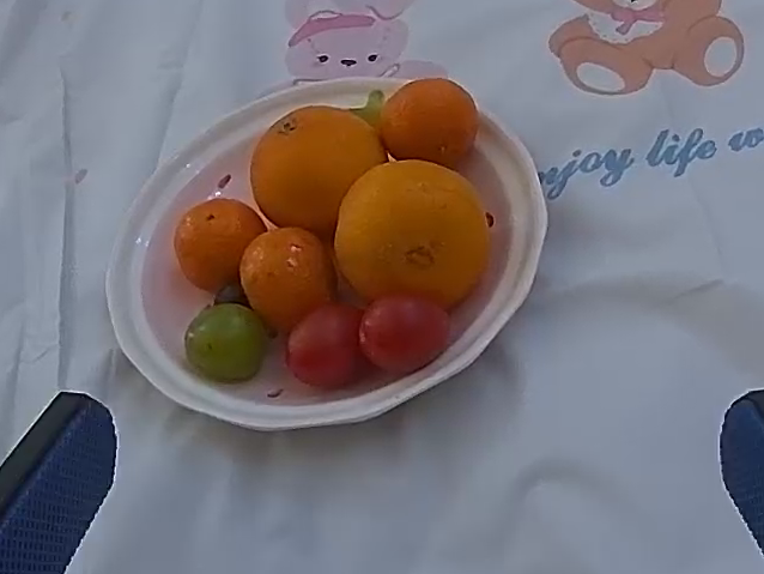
<question>Which way would you flick the green fruit at (x=223, y=340), right or left from the camera's view, to widen its gap to the red tomato at (x=402, y=330)?</question>
<answer>Left.</answer>
<question>Would cropping away the left half of this picture keep the part of the white plate at (x=150, y=302) in view?</question>
<answer>No.</answer>
<question>Someone directly in front of the camera, looking back at it, wants to face the green fruit at (x=223, y=340). Should they turn right or left?</question>
<answer>Right.</answer>
